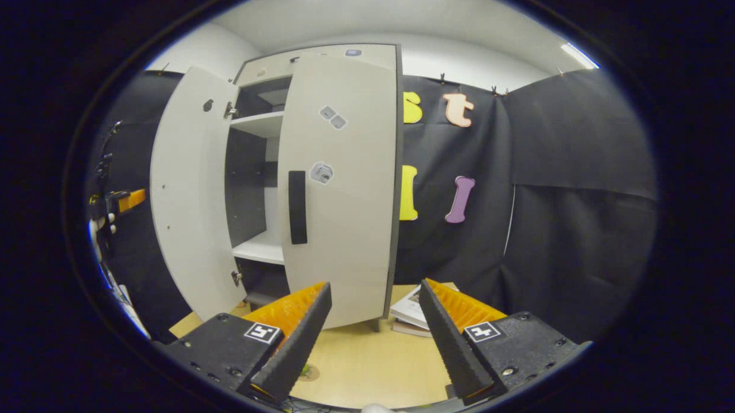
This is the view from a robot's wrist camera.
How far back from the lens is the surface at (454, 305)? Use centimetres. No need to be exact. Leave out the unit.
10

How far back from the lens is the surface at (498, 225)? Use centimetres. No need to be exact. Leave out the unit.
97

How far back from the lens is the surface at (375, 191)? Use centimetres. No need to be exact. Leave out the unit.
43

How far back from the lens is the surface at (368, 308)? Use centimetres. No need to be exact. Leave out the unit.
48

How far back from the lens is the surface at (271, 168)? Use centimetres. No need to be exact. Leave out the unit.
72

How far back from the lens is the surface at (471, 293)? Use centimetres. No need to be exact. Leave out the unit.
106

